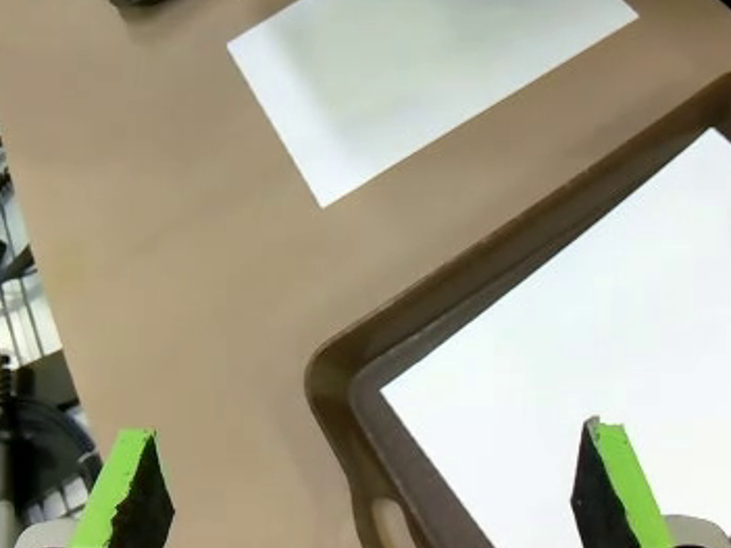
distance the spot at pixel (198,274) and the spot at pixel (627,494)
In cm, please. ~48.8 centimetres
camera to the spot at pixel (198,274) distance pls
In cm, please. ~56.5 centimetres
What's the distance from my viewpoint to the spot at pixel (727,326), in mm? ~439 millimetres
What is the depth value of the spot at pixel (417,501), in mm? ~453 millimetres
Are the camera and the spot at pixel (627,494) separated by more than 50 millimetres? Yes
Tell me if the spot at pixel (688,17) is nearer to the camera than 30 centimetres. No
